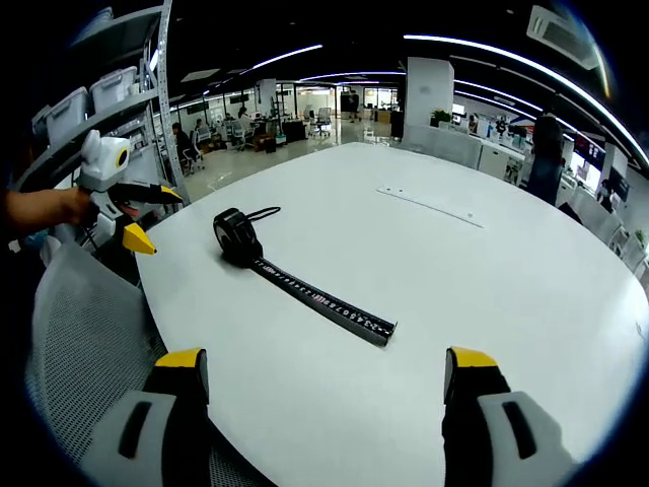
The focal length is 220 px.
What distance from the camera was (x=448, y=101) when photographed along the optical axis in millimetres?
3458

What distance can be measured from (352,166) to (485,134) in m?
4.958

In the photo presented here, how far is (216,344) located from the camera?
225 mm

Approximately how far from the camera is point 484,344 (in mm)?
204

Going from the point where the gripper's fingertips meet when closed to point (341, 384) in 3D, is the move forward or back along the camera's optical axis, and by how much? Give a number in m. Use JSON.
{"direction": "forward", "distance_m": 0.066}

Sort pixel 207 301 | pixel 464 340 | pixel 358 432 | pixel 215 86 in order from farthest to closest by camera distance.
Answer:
pixel 215 86 > pixel 207 301 > pixel 464 340 > pixel 358 432

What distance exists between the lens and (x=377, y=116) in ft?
16.979

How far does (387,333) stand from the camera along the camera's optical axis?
225 mm

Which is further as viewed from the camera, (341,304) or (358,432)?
(341,304)

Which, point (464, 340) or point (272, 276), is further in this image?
point (272, 276)

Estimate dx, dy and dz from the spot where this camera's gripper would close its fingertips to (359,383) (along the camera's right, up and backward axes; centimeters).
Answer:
(2.8, -7.6, -6.6)

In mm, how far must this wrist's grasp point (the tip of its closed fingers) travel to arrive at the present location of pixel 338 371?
103

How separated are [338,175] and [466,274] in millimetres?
499

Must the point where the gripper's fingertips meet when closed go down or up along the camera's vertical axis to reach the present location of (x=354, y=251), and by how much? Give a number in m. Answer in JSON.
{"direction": "up", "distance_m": 0.061}

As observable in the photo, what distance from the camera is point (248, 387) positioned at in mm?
186

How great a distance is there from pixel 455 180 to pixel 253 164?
11.973 feet

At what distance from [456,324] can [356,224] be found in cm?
26.6

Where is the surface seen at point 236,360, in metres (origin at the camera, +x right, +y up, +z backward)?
(-0.107, -0.128, -0.210)

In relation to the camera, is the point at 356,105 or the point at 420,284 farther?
the point at 356,105

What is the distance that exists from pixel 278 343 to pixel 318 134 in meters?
6.078

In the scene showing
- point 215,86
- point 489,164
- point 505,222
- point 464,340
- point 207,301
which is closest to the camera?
point 464,340

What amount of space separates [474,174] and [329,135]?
5.212 meters

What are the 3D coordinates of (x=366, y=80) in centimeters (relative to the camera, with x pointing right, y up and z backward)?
(111.2, 502.7, -478.4)

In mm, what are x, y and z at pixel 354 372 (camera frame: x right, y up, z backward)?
(27, -130, -201)

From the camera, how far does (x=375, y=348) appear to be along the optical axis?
22.3cm

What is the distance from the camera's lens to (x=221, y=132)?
4769mm

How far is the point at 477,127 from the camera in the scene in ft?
11.286
